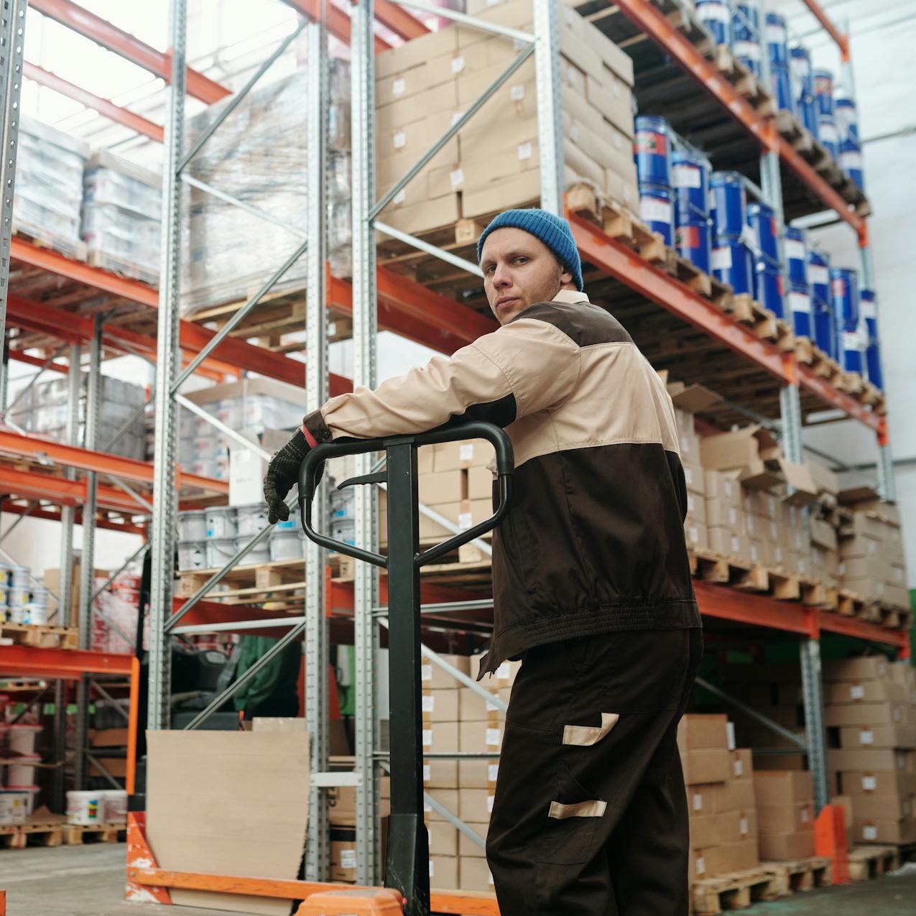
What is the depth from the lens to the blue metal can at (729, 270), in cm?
800.0
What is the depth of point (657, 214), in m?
7.031
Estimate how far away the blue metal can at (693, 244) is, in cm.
753.9
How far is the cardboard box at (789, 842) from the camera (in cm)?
717.6
